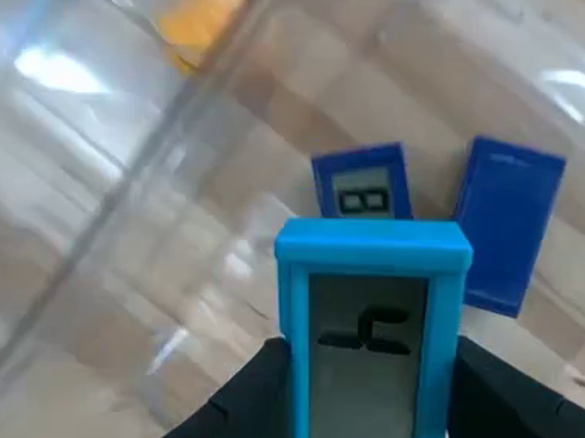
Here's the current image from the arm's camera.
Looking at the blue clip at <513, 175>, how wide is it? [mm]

Best guess: 32 millimetres.

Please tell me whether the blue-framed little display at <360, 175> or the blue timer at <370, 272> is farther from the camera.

Probably the blue-framed little display.

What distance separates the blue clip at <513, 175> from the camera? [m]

The depth is 0.181 metres.

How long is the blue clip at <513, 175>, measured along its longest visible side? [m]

0.060 metres or so.

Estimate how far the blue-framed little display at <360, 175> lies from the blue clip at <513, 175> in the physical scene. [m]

That's roughly 0.056 metres.

